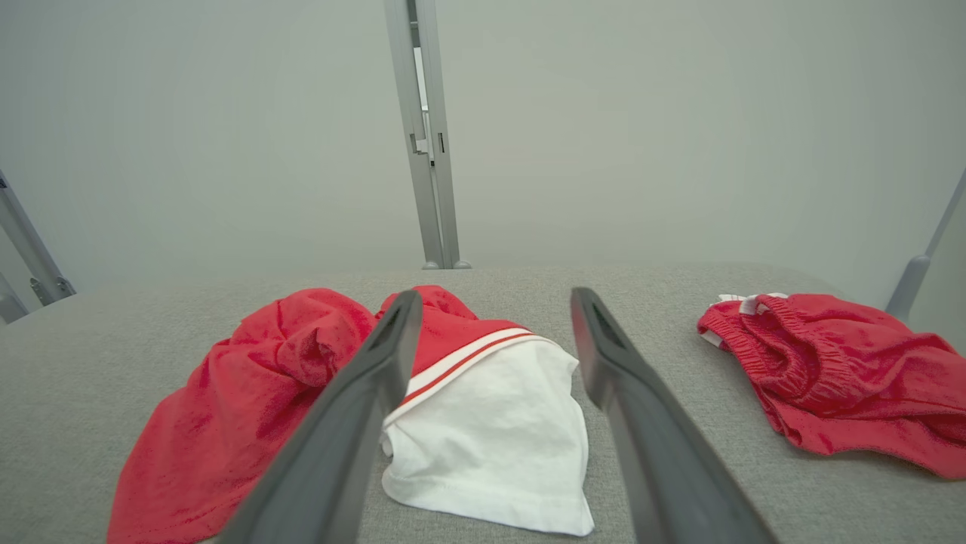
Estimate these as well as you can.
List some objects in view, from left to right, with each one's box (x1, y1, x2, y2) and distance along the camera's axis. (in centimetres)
red cloth garment: [107, 289, 376, 544], 22.0 cm
red cloth garment: [376, 286, 537, 422], 25.7 cm
red cloth garment: [698, 294, 966, 479], 22.2 cm

